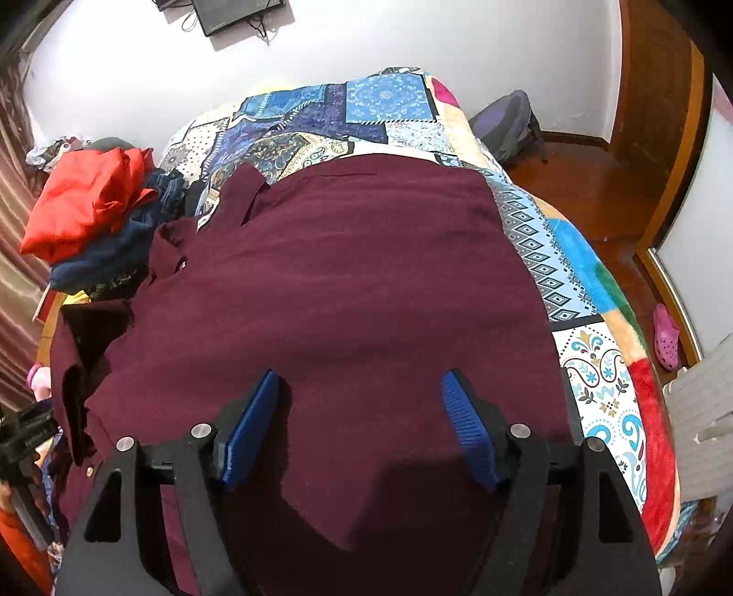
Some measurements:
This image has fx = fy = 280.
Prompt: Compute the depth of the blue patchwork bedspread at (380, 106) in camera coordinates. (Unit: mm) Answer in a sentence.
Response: The blue patchwork bedspread at (380, 106) lies at roughly 516 mm from the camera.

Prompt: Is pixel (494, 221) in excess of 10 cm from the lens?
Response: Yes

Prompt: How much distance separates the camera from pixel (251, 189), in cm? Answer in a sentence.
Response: Pixel (251, 189) is at a depth of 25.3 cm.

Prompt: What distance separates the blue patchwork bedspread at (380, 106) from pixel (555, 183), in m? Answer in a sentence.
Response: Measured point to point, the blue patchwork bedspread at (380, 106) and pixel (555, 183) are 1.038 m apart.

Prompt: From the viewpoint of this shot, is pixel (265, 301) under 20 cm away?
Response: Yes

